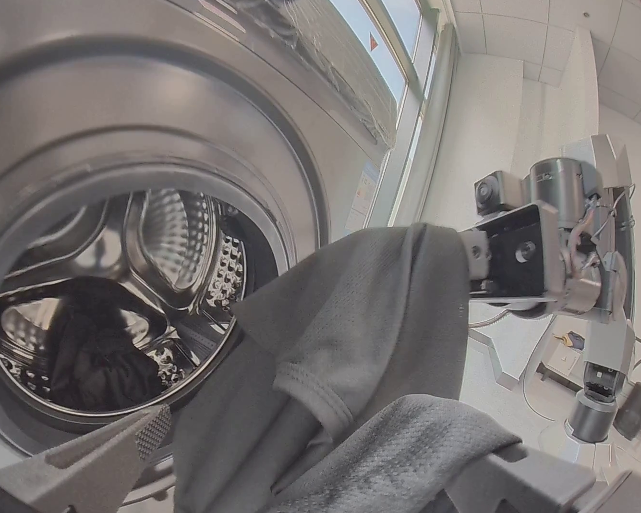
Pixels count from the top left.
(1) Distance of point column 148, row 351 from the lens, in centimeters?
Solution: 42.4 centimeters
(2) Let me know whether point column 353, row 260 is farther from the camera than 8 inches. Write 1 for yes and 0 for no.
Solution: 0
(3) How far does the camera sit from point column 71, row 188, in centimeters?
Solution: 9.2 centimeters
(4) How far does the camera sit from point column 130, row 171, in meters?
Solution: 0.119 meters
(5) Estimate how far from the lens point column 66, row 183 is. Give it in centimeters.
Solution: 9.0 centimeters
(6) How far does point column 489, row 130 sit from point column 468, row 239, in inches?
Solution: 104.8 inches
